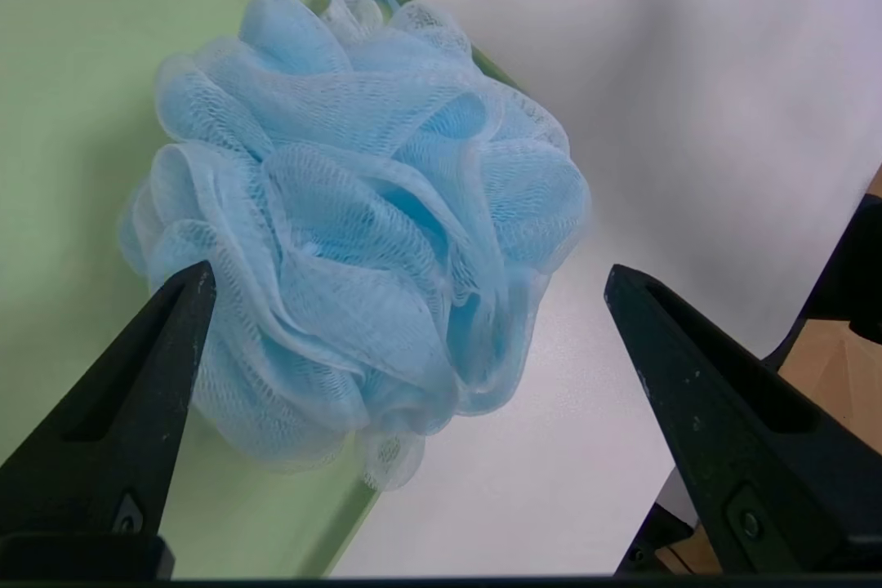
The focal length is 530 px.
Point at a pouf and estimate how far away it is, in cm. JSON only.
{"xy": [358, 245], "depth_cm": 12.2}
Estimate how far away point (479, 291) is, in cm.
12.8
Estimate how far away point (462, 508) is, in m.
0.242
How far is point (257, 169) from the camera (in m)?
0.125
